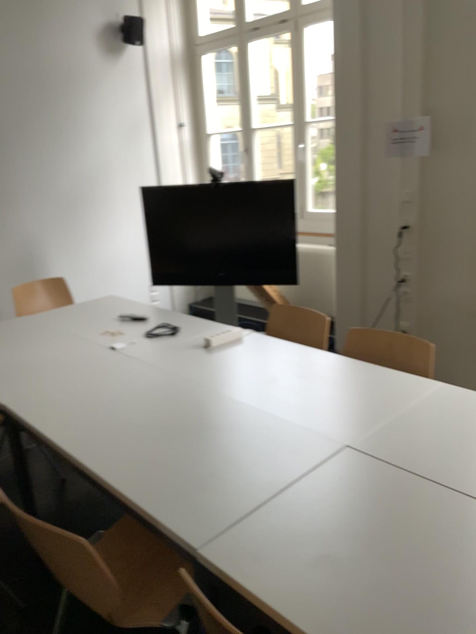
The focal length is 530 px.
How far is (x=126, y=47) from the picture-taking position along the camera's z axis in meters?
4.78

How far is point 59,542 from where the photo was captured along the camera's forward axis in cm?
127

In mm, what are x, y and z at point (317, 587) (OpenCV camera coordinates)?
(166, 574, 1105)

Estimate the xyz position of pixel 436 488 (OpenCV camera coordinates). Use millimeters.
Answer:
(521, 466, 1396)

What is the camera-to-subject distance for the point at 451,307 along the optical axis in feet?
11.1

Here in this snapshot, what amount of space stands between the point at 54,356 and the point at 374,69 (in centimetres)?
258

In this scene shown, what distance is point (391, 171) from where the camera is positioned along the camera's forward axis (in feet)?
11.3

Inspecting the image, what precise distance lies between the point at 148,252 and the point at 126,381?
2489 mm

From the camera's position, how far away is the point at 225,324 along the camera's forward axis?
4.11 meters

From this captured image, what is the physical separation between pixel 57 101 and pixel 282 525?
4.16 meters

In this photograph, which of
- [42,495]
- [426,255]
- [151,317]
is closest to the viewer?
[42,495]

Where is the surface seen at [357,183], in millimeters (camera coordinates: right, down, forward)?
(818, -865, 3639)

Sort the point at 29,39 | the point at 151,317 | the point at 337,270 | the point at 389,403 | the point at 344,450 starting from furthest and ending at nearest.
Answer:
1. the point at 29,39
2. the point at 337,270
3. the point at 151,317
4. the point at 389,403
5. the point at 344,450

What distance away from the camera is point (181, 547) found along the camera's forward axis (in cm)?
128

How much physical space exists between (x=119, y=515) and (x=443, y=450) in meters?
1.45

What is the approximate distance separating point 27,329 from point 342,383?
6.19 ft

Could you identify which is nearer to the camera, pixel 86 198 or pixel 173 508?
pixel 173 508

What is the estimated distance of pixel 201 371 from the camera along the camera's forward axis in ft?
7.40

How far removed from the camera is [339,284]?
3.90 meters

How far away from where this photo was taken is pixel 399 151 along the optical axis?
131 inches

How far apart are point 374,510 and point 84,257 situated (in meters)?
3.98

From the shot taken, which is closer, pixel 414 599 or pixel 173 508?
pixel 414 599

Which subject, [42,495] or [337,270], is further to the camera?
[337,270]
